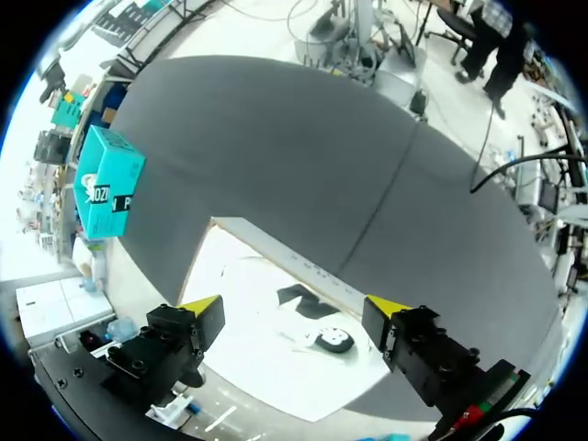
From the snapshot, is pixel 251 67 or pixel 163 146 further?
pixel 163 146

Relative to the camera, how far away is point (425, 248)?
0.990 ft

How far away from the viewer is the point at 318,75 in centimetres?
33.5

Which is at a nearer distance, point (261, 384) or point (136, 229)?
point (261, 384)

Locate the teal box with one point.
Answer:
(107, 184)

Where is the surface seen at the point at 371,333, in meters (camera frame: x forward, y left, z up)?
(0.093, -0.044, -0.062)

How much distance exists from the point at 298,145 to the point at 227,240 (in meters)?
0.22

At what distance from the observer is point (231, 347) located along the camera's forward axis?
278mm

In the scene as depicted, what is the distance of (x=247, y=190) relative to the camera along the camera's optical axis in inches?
14.59

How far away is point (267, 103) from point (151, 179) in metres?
0.39

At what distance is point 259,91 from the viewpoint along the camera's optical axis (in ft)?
1.19

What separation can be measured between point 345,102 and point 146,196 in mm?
572

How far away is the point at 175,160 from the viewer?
0.41m

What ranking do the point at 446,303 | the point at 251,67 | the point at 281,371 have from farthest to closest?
the point at 251,67 > the point at 446,303 > the point at 281,371

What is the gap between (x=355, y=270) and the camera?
33.1cm

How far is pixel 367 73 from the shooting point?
2.755 feet

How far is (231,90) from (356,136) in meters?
0.33

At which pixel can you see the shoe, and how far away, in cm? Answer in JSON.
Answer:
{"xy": [336, 341], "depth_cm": 24.1}

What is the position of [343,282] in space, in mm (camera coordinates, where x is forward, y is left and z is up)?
(329, -86, -102)
